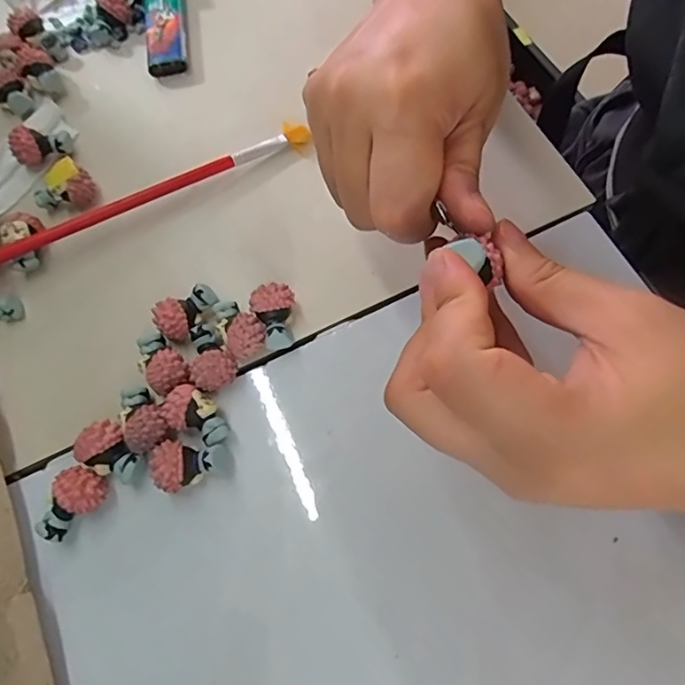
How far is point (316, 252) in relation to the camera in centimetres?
25.4

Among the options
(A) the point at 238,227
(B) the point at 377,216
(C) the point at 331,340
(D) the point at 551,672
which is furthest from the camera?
(A) the point at 238,227

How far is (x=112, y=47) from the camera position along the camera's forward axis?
30.9 centimetres

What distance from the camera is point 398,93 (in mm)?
152

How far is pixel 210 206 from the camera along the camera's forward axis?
272 mm

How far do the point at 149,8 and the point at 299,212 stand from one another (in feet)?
0.564

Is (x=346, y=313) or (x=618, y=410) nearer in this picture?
(x=618, y=410)

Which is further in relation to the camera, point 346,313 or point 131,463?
point 346,313

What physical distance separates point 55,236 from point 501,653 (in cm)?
26.2

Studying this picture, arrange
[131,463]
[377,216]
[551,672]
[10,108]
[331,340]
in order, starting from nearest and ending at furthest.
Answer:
1. [377,216]
2. [551,672]
3. [131,463]
4. [331,340]
5. [10,108]

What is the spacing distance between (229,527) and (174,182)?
16.7 cm

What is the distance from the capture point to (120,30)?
0.312 meters

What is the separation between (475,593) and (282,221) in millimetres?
185

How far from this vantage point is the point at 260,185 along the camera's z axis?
27.2cm

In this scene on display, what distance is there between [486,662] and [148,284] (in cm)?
21.6

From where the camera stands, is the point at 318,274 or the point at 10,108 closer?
the point at 318,274

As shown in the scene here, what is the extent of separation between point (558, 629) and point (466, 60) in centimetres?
20.0

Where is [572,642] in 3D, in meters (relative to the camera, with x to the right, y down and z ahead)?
(0.083, 0.107, 0.194)

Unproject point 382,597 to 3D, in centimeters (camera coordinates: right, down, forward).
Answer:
(1.5, 9.8, 20.6)

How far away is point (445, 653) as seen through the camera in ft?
0.644

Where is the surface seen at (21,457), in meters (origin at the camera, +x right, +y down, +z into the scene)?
(-0.141, 0.050, 0.234)

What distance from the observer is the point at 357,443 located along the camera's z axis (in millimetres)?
225

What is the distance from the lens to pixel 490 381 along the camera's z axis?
12.1 centimetres
